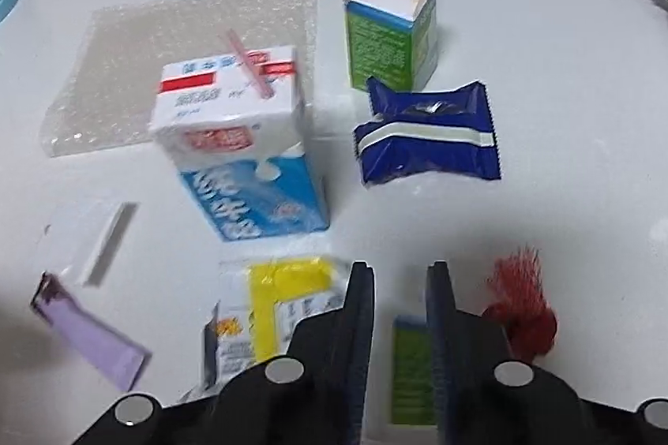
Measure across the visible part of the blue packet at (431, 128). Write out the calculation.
Real size ≈ 8.7 cm
Opposite edges: (355, 131), (494, 126)
Size in the image = √((494 - 355)² + (131 - 126)²) = 139 px
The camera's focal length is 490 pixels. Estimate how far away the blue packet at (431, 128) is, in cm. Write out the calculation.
Distance from the camera = focal length · real size / size in the image = 490 · 8.7 / 139 = 30.7 cm
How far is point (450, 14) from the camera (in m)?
0.391
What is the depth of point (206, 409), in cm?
7.0
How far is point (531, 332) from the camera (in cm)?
22.2
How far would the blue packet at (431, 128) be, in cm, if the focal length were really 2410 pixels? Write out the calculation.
Distance from the camera = focal length · real size / size in the image = 2410 · 8.7 / 139 = 150.8 cm
